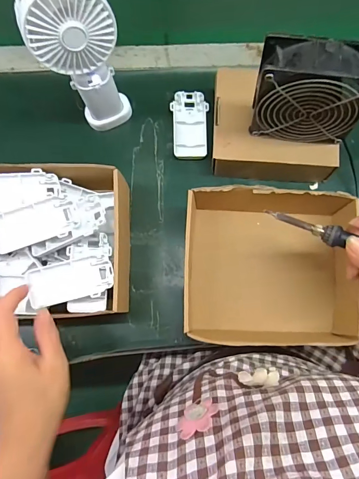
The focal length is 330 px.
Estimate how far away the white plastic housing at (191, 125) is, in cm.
47.7
